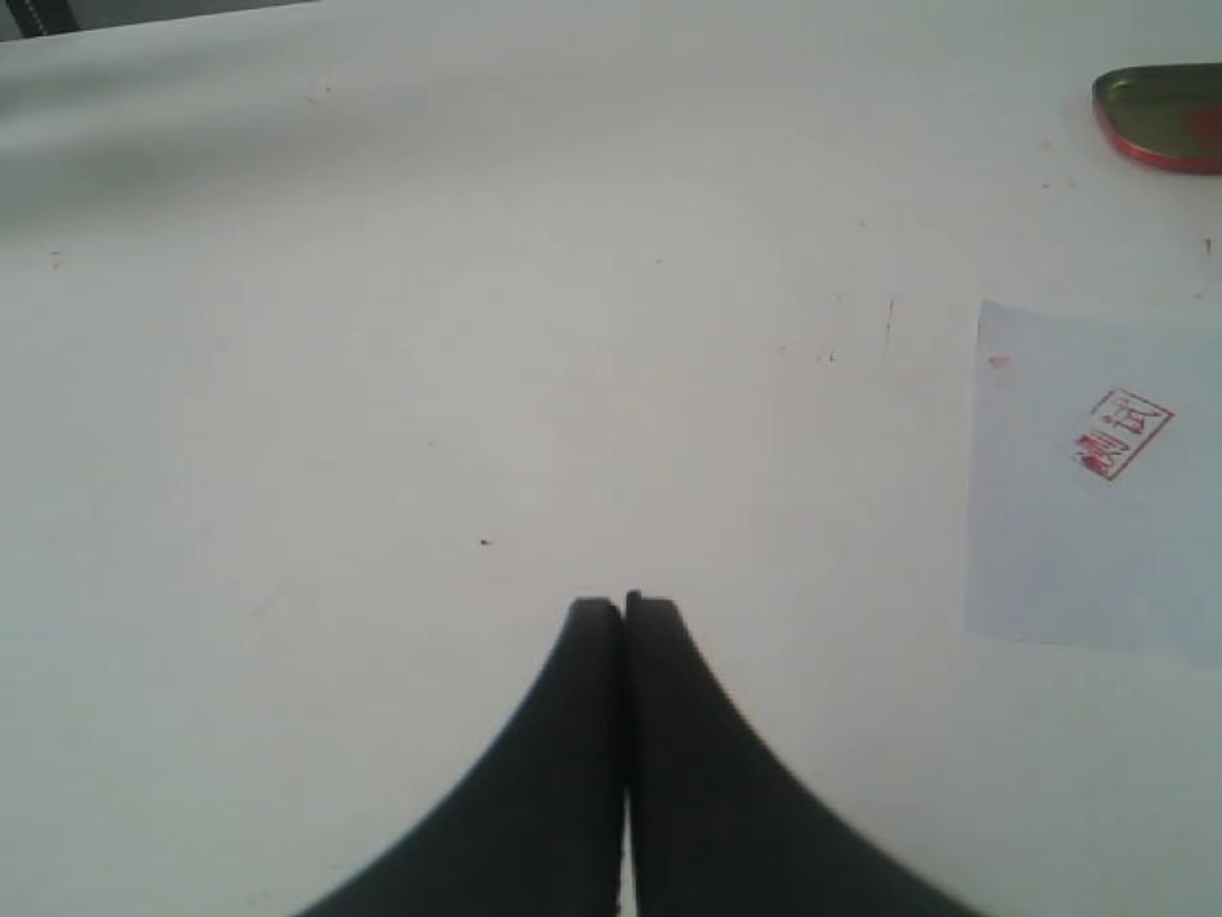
In the wrist camera's frame, what's the left/right, up/down and forward/back translation from the red stamp at pixel (1121, 425) to the white paper at pixel (1083, 558)?
a) right by 3 cm, down by 4 cm and back by 4 cm b) right by 3 cm, up by 4 cm and back by 4 cm c) left by 3 cm, up by 4 cm and back by 4 cm d) left by 3 cm, down by 4 cm and back by 4 cm
d
Check this for me: is the red stamp at pixel (1121, 425) wider than 5 cm?
a) No b) Yes
a
